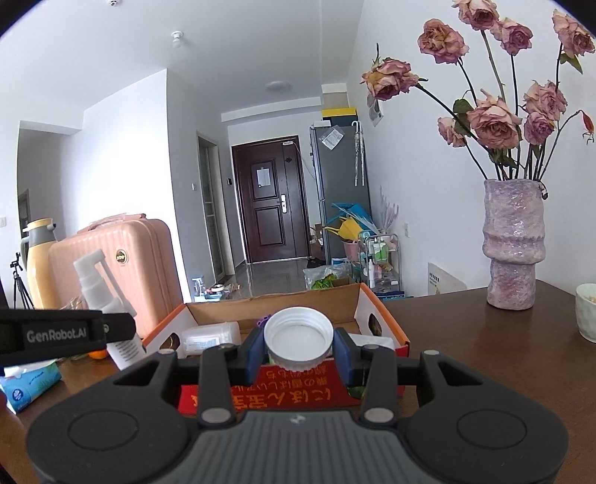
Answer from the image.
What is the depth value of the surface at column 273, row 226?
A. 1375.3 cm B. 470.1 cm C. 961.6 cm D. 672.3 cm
B. 470.1 cm
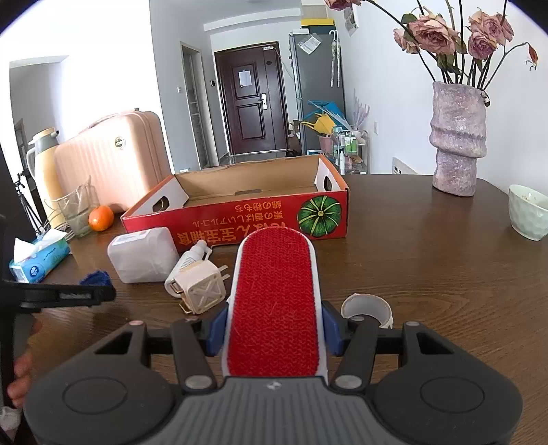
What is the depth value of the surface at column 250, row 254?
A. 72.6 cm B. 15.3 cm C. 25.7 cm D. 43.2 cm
B. 15.3 cm
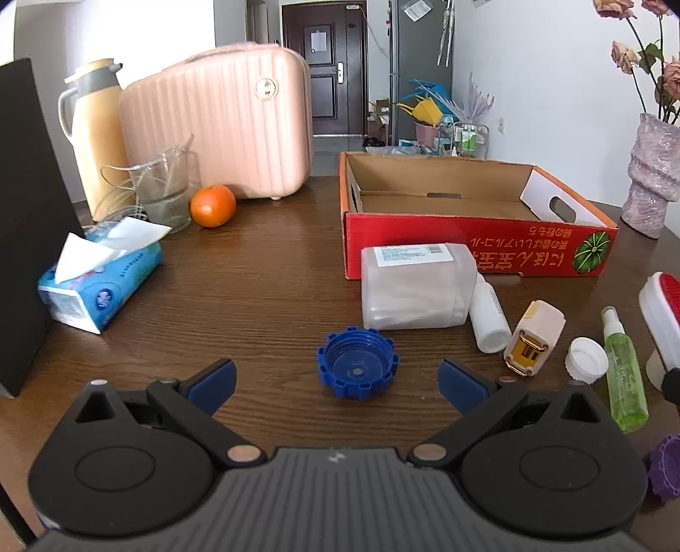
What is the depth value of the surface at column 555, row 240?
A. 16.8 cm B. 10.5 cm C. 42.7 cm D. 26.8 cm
D. 26.8 cm
